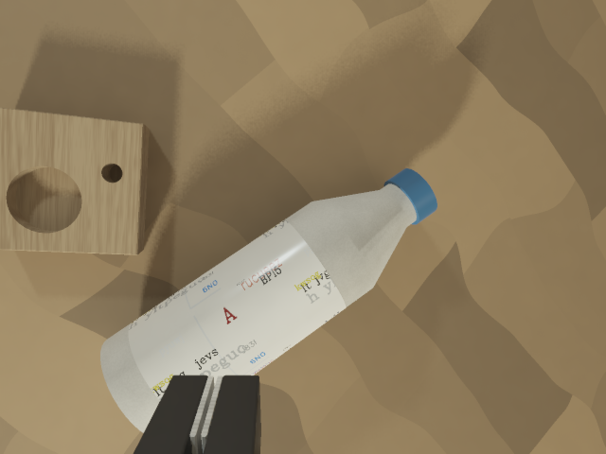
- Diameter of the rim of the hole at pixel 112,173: 1.0cm
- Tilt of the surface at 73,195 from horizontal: 0°
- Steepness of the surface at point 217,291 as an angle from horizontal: 50°
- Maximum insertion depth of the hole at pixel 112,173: 1.5cm
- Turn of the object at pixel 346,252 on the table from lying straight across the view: 33°
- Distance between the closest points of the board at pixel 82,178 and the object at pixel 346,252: 2.7cm
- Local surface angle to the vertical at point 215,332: 72°
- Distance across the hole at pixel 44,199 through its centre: 3.3cm
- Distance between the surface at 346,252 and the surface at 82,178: 13.4cm
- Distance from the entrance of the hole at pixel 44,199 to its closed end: 0.9cm
